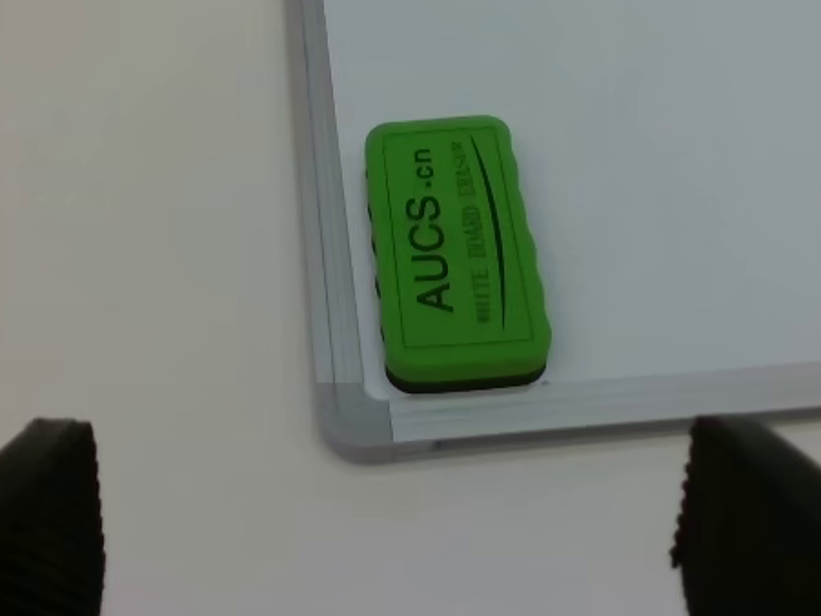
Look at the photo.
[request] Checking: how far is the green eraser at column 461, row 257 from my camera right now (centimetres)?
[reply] 40.1 centimetres
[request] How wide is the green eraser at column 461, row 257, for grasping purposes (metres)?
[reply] 0.059 metres
